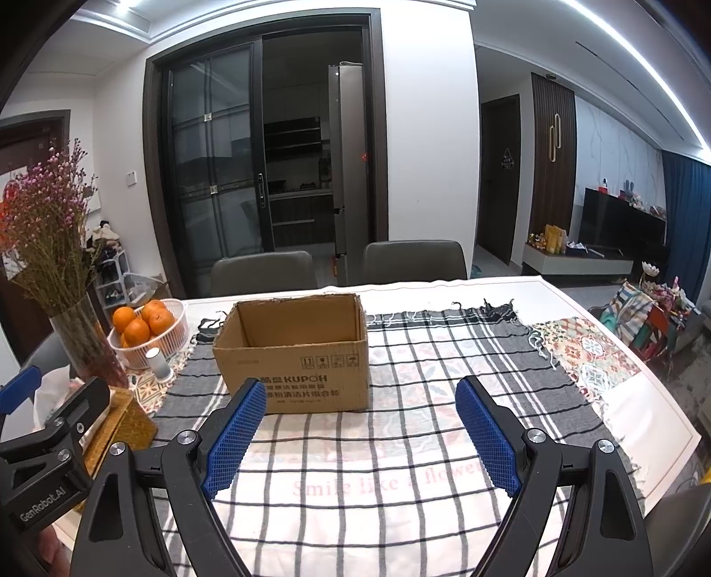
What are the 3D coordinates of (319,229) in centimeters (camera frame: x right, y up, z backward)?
(-51.8, 98.7, -343.6)

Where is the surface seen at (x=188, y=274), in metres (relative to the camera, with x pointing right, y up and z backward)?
(-1.255, 0.233, -1.722)

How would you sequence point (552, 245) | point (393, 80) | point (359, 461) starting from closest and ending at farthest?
point (359, 461), point (393, 80), point (552, 245)

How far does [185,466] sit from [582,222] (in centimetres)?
361.2

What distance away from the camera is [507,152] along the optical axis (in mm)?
2553

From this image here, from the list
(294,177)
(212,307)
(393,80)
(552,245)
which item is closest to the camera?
(212,307)

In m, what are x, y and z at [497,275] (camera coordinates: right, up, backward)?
(1.503, 0.328, -2.725)

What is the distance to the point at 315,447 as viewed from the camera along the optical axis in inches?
14.80

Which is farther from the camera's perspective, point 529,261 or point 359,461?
point 529,261

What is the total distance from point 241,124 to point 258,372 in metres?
1.596

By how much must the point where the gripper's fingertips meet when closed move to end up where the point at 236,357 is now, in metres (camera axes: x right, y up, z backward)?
(-0.178, -0.039, -0.232)

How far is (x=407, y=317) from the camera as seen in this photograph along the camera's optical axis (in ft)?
2.262

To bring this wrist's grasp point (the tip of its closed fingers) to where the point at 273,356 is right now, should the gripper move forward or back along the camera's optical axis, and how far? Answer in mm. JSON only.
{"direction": "forward", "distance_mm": 234}

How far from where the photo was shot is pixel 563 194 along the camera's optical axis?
7.204ft

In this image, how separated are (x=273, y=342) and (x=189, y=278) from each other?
1655mm

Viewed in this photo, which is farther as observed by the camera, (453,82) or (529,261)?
(529,261)

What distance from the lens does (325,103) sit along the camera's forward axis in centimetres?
276.5

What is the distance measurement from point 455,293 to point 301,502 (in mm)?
692

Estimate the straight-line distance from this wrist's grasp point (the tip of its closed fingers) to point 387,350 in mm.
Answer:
455

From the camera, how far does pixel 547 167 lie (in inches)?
80.89

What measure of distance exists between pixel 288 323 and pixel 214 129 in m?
1.558

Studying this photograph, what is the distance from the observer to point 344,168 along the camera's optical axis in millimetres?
1609

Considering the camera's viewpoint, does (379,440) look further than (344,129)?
No

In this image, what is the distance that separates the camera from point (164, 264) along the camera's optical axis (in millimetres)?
1545

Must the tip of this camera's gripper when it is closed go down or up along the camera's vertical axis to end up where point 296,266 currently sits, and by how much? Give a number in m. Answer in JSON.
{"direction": "up", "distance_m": 0.162}

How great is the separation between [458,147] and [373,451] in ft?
5.391

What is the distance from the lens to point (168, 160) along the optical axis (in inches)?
51.00
